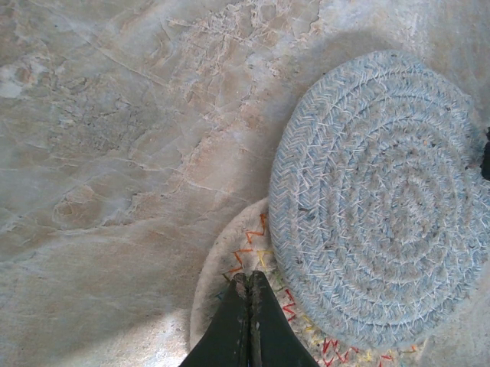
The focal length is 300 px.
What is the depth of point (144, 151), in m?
0.088
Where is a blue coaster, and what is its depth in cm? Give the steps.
Position in the image: (383, 199)
Edge pixels: (379, 51), (379, 348)
Size in the image = 348 − 51 = 297 px
Actual size ≈ 11.1 cm
Distance from the camera = focal length × actual size ÷ size in the image = 300 × 11.1 ÷ 297 = 11.2 cm
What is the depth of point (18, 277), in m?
0.079
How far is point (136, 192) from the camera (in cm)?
8.8
